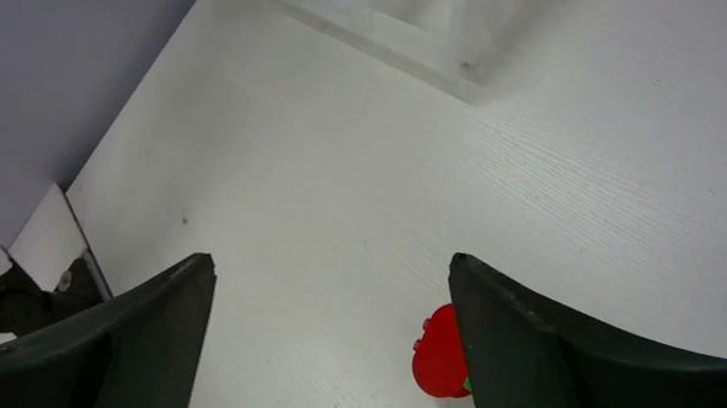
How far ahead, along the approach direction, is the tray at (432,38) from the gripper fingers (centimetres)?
27.2cm
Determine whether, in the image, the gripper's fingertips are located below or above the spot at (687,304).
above
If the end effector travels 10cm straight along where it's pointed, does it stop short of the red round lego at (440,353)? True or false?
false
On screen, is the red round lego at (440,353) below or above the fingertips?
below
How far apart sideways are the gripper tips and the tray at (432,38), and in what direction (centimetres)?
right 8.2cm
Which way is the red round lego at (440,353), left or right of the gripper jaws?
right
